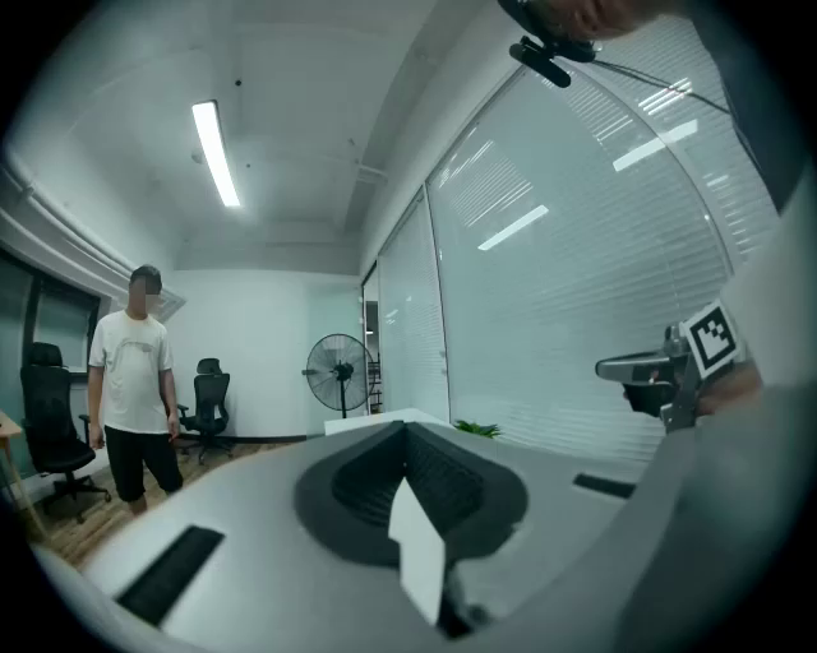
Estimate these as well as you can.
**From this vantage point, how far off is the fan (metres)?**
Looks like 1.90 m.

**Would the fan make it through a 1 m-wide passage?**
yes

